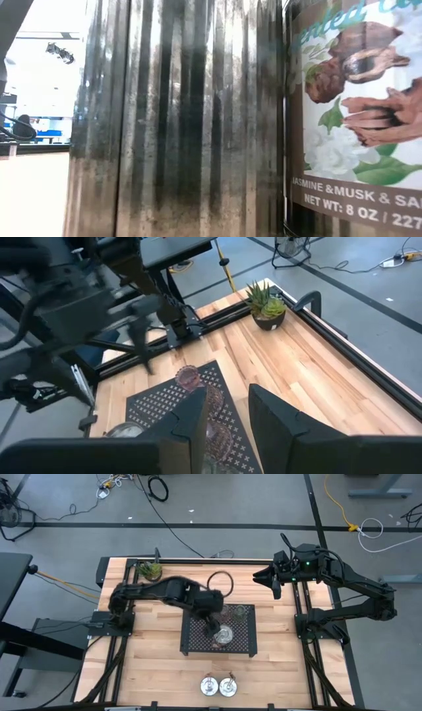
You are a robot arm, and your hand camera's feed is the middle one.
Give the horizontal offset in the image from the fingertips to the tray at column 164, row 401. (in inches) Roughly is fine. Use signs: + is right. -4
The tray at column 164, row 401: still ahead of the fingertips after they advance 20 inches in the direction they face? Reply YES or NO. NO
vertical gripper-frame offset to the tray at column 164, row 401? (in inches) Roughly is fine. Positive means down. 7
